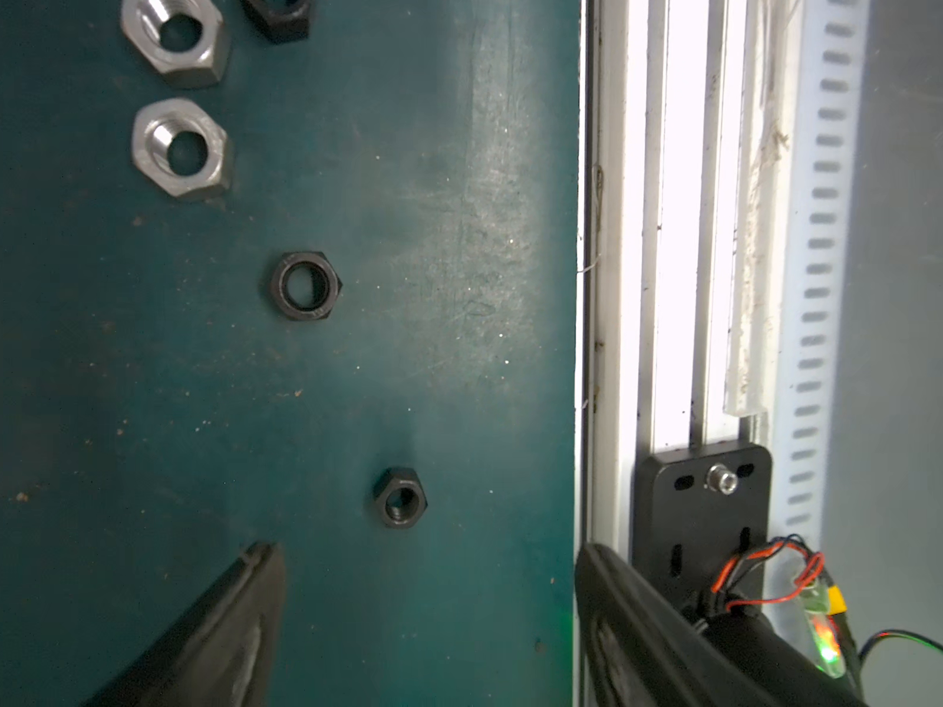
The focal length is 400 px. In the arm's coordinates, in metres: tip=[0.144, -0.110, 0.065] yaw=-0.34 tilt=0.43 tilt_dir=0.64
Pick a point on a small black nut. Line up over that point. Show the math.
Small black nut: pixel (400, 505)
Going straight down, the gripper lands at: (395, 471)
Offset right in the picture: about 0.003 m
Offset up in the picture: about -0.014 m
Picture right, in the arm's axes = (cos(yaw), sin(yaw)) = (cos(-0.34), sin(-0.34)) = (0.943, -0.333)
Picture up, in the arm's axes = (-sin(yaw), cos(yaw)) = (0.333, 0.943)
Move = offset right * picture right + offset up * picture up = 0.003 * (0.943, -0.333) + (-0.014) * (0.333, 0.943) = (-0.002, -0.014) m
Target = tip + move = (0.144, -0.110) + (-0.002, -0.014) = (0.142, -0.124) m
Length of the move = sqrt((-0.002)^2 + (-0.014)^2) = 0.014 m
Lined up before the move (within 0.02 m)? 0.014 < 0.02, so yes
